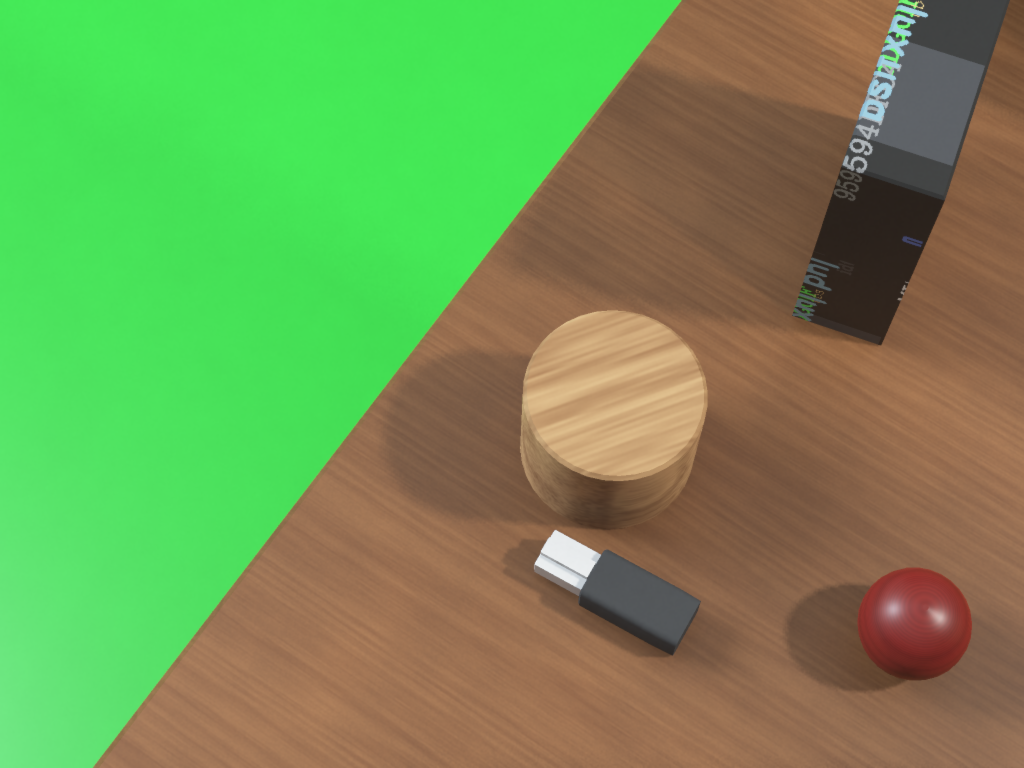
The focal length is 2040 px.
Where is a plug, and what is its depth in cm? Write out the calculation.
Position in the image: (619, 591)
Edges: (542, 549), (687, 628)
Apparent span = √((687 − 542)² + (628 − 549)²) = 165 px
Actual span ≈ 4.5 cm
Depth = focal length × actual span / apparent span = 2040 × 4.5 / 165 = 55.6 cm
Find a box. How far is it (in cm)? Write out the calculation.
Position in the image: (899, 163)
Edges: (850, 141), (952, 175)
Apparent span = √((952 − 850)² + (175 − 141)²) = 108 px
Actual span ≈ 2.7 cm
Depth = focal length × actual span / apparent span = 2040 × 2.7 / 108 = 51.0 cm
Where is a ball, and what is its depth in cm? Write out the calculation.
Position in the image: (914, 624)
Edges: (858, 629), (970, 618)
Apparent span = √((970 − 858)² + (629 − 618)²) = 113 px
Actual span ≈ 3.0 cm
Depth = focal length × actual span / apparent span = 2040 × 3.0 / 113 = 54.2 cm
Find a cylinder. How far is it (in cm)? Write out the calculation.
Position in the image: (611, 418)
Edges: (583, 524), (635, 313)
Apparent span = √((635 − 583)² + (524 − 313)²) = 217 px
Actual span ≈ 6.1 cm
Depth = focal length × actual span / apparent span = 2040 × 6.1 / 217 = 57.3 cm
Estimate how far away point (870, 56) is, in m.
0.640
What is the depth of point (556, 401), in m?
0.548
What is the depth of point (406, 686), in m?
0.559
